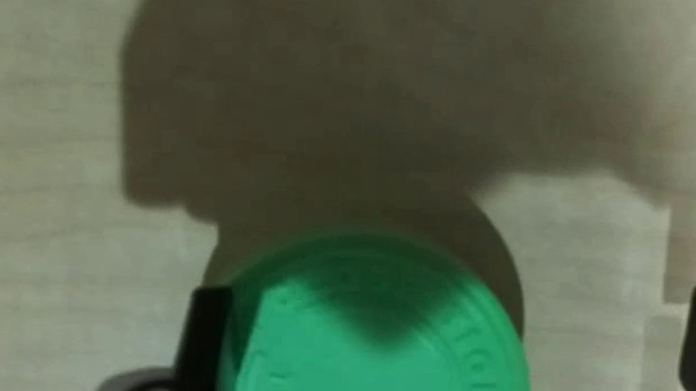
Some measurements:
From the spot at (397, 326), how far is the lid located at (383, 374)? 10 mm
Looking at this photo, what's the depth of the lid located at (383, 374)? 165 mm
distance from camera to the spot at (442, 102)? 175 mm
What distance separates the spot at (65, 390) from the camera? 179 mm
More than 300 mm between the camera and the spot at (671, 308)? Reply YES or NO. NO
